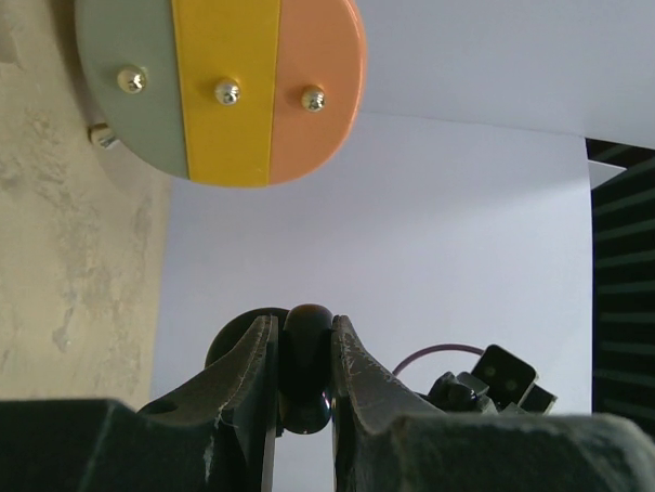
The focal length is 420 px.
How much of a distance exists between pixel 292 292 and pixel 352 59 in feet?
1.676

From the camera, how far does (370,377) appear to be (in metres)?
0.089

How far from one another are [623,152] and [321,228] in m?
2.145

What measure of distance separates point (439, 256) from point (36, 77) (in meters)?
0.726

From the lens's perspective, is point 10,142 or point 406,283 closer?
point 10,142

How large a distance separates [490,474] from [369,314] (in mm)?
795

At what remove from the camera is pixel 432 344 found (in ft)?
2.714

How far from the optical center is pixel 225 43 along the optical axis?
13.19 inches

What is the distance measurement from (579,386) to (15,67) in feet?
3.371

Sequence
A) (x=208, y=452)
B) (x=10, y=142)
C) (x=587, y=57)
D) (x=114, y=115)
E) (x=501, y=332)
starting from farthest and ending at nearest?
(x=501, y=332), (x=587, y=57), (x=114, y=115), (x=10, y=142), (x=208, y=452)

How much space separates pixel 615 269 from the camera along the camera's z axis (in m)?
2.223

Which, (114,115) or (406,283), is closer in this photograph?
(114,115)

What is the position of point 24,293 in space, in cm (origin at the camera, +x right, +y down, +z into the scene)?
(-22.7, 3.5, 31.1)

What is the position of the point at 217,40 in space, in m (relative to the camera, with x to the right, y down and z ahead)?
(-0.087, -0.162, 0.332)

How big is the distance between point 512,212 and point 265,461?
3.000 ft

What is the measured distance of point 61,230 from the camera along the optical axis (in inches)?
14.25

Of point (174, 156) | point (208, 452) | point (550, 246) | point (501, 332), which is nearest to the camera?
point (208, 452)

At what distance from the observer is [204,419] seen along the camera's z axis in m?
0.062

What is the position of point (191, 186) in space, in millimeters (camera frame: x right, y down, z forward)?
(-258, -112, 800)

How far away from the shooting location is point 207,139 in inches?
15.59

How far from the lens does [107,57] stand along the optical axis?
33.8 centimetres

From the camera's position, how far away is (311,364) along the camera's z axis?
0.446 ft

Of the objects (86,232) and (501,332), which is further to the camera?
(501,332)
